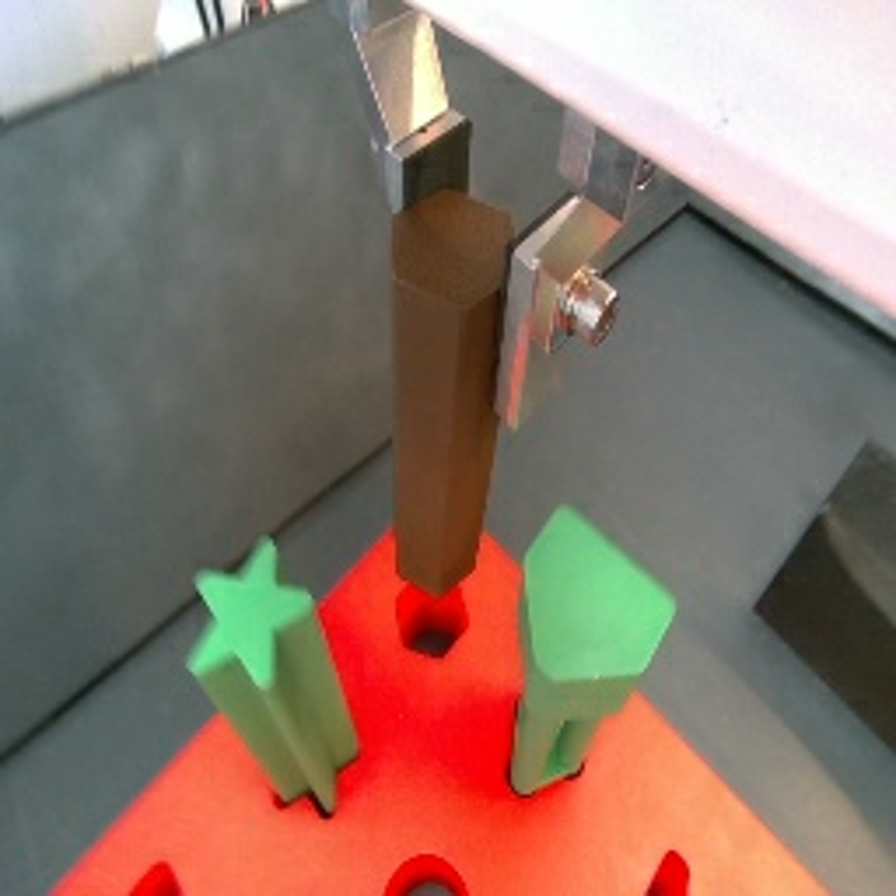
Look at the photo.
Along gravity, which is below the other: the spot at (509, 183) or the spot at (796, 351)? the spot at (796, 351)
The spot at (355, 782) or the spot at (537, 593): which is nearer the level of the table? the spot at (355, 782)
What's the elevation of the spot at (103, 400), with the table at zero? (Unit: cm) roughly 7.9 centimeters
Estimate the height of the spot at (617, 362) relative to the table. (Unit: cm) roughly 0.0 centimeters
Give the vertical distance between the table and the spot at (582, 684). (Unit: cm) roughly 14.7 centimeters
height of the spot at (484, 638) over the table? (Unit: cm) roughly 5.0 centimeters
